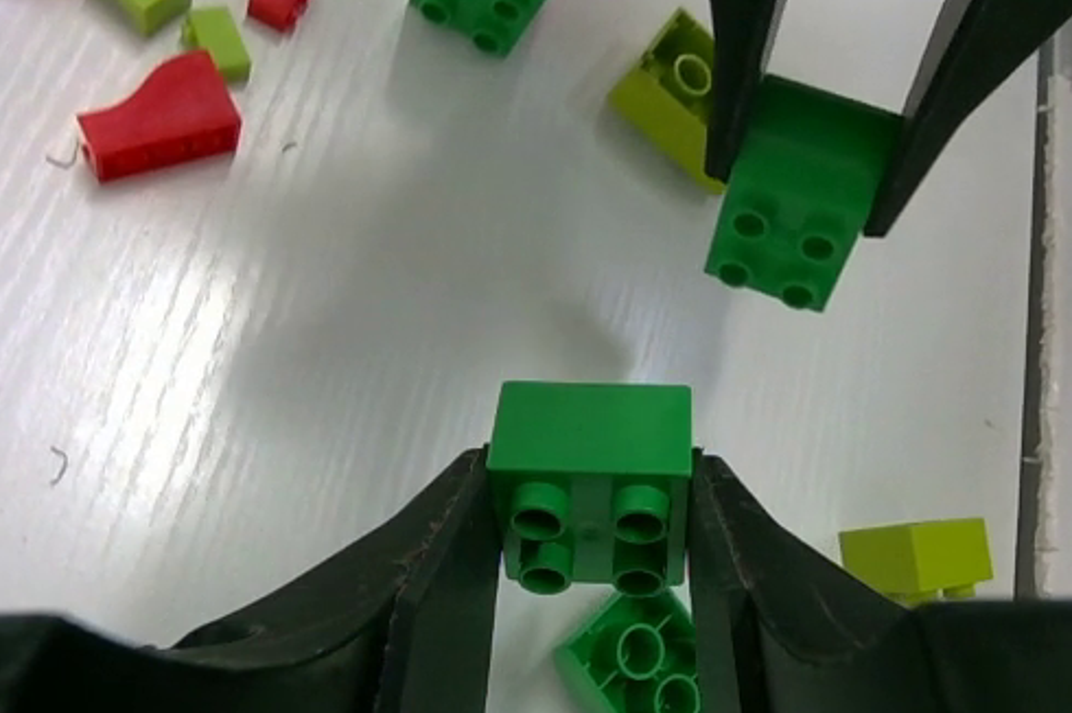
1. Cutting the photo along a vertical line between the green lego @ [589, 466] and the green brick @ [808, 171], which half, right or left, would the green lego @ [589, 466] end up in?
left
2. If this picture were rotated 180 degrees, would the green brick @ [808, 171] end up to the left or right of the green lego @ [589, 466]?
left
